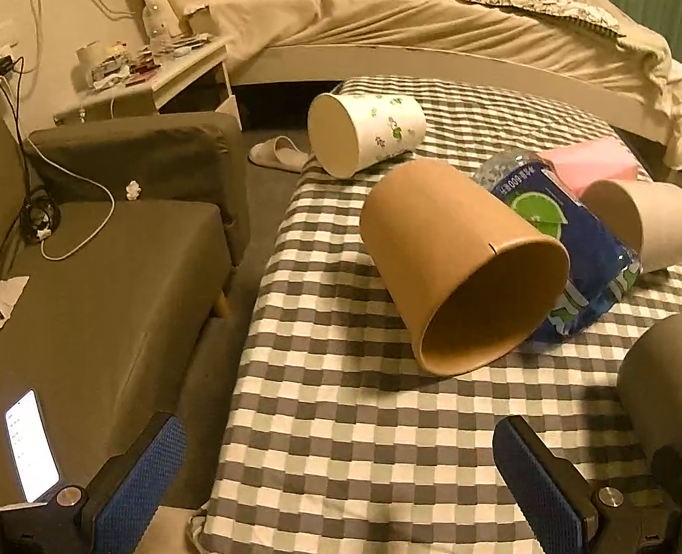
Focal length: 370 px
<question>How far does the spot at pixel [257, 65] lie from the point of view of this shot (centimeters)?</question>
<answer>114.3 centimeters</answer>
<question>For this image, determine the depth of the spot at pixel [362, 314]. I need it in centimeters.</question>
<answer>21.3 centimeters</answer>
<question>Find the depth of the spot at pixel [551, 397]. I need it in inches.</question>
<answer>6.8 inches</answer>
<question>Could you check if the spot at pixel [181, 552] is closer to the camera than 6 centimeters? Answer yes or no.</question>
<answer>no</answer>
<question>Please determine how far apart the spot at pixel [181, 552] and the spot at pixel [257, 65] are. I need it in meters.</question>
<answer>1.360 meters</answer>
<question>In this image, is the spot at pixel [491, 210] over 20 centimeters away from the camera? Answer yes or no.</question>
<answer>no</answer>
